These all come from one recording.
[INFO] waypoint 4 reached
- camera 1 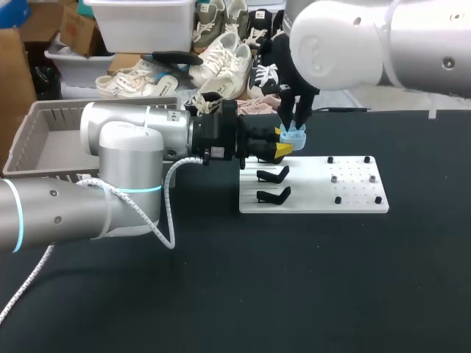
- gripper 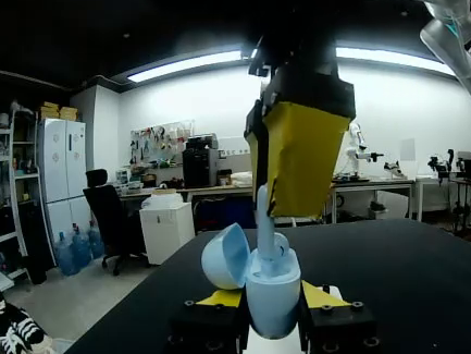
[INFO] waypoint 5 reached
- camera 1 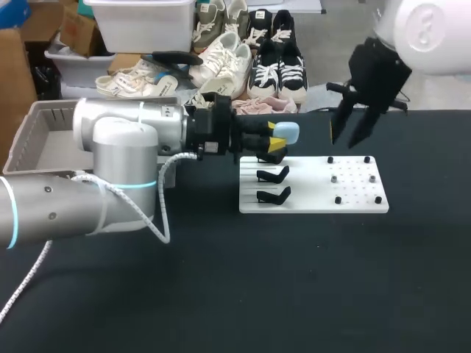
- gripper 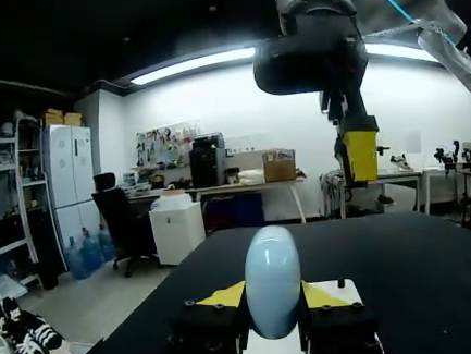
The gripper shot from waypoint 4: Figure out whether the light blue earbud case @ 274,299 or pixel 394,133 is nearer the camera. the light blue earbud case @ 274,299
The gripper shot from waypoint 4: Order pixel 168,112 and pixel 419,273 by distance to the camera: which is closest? pixel 419,273
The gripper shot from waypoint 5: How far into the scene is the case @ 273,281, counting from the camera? 0.08 m
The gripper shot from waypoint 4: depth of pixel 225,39 2.83 m
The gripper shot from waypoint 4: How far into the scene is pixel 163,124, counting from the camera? 3.44 m
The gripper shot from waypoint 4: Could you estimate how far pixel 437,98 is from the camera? 2.46 m
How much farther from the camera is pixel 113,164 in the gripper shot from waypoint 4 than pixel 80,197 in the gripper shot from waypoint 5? 0.76 m
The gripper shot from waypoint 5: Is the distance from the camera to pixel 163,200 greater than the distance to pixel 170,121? no
